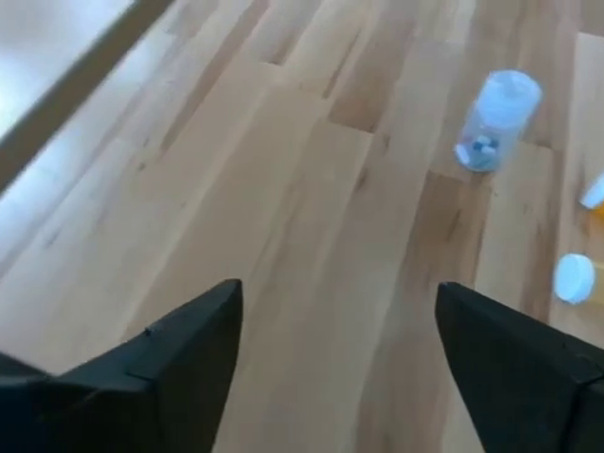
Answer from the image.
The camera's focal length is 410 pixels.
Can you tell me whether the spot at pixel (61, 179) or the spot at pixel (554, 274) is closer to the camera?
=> the spot at pixel (554, 274)
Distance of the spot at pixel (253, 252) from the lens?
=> 25.4 centimetres
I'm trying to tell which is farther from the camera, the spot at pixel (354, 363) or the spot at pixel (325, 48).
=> the spot at pixel (325, 48)
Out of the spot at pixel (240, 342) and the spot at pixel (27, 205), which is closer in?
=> the spot at pixel (240, 342)
